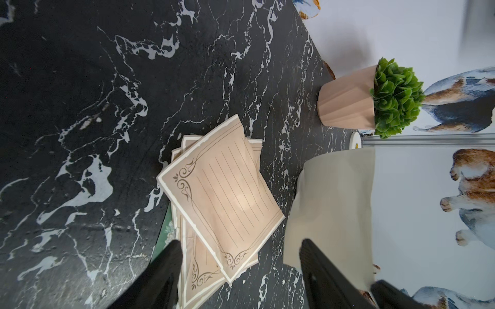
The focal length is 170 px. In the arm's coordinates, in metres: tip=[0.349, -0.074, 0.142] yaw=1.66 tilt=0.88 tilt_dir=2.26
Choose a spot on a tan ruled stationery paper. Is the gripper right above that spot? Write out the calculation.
Tan ruled stationery paper: at (215, 187)
Where the gripper would land: (158, 199)
Error right in the image ≈ 0.057 m
Error up in the image ≈ 0.008 m
Image right, in the arm's axes = (cos(yaw), sin(yaw)) = (cos(1.66), sin(1.66)) = (-0.089, 0.996)
Image up, in the arm's axes = (-sin(yaw), cos(yaw)) = (-0.996, -0.089)
Move = error right × image right + error up × image up = 0.057 × (-0.089, 0.996) + 0.008 × (-0.996, -0.089) = (-0.013, 0.056) m
Target = tip + move = (0.349, -0.074) + (-0.013, 0.056) = (0.336, -0.018) m
Distance to move = √((-0.013)² + 0.056²) = 0.057 m
Lined up (within 0.02 m)? 0.057 ≥ 0.02, so no
